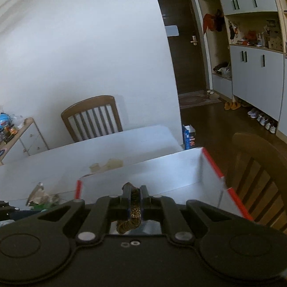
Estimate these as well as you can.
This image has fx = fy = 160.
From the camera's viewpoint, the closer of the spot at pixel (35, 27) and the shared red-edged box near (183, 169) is the shared red-edged box near (183, 169).
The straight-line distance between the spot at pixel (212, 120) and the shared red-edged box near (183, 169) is 197.6 cm.
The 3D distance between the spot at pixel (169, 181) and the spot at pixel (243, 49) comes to 217.9 cm.
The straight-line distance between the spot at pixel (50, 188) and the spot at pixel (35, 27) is 124.3 cm.
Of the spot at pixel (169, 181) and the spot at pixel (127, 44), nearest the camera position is the spot at pixel (169, 181).
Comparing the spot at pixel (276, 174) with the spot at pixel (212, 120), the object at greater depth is the spot at pixel (212, 120).
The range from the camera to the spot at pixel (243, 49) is 158.8 cm.
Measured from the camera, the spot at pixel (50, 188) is 48.4 cm away.
